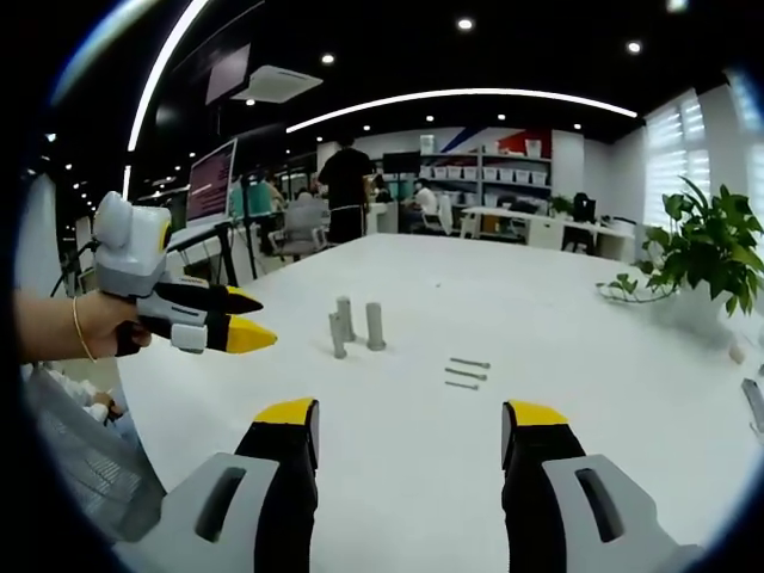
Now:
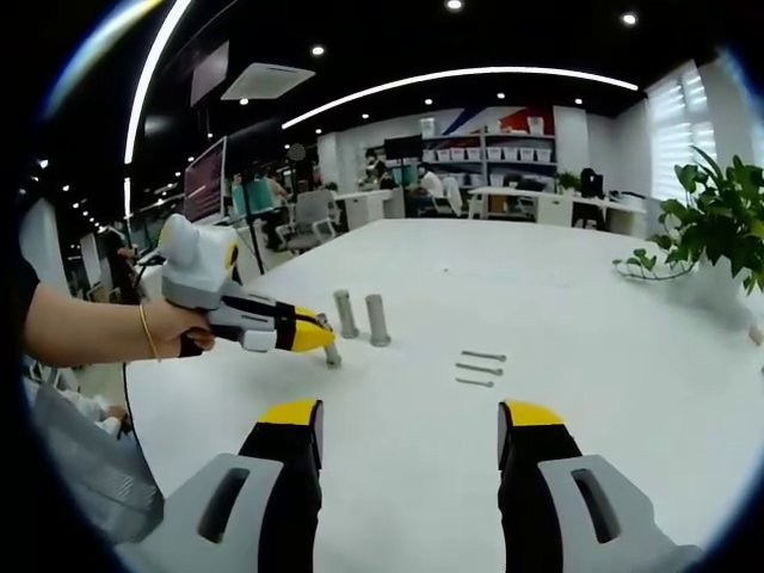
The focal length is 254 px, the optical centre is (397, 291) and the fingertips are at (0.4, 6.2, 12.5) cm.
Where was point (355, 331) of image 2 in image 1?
[352, 335]
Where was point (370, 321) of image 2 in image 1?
[368, 327]
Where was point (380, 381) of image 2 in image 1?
[375, 382]
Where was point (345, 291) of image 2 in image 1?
[347, 298]
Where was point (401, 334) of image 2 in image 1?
[396, 340]
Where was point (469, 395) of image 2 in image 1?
[457, 398]
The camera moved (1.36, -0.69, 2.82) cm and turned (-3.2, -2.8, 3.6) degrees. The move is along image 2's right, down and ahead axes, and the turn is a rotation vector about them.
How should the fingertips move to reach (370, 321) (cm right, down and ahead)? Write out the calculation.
Same point in image 1: (368, 327)
Lens distortion: small
With the camera's turn undone = (368, 327) rotated by (3.2, 2.8, -3.6) degrees = (383, 314)
Shift in x = 383 − 370 = 13 px
Pixels from centre = 383 − 397 = -14 px
Depth = (focal length × move right − pixels from centre × move ahead) / shift = (254 × 1.36 − (-14) × 2.82) / 13 = (345.44 − (-39.48)) / 13 = 384.92 / 13 = 29.6 cm
Right of the camera = (x − centre x) × depth / focal length = (370 − 397) × 29.6 / 254 = -3.1 cm
Down from the camera = (y − centre y) × depth / focal length = (321 − 291) × 29.6 / 254 = 3.5 cm
Offset = (right, down, depth) − fingertips = (-3.1, 3.5, 29.6) − (0.4, 6.2, 12.5) = (-3.5, -2.7, 17.1) cm
Between the fingers? no
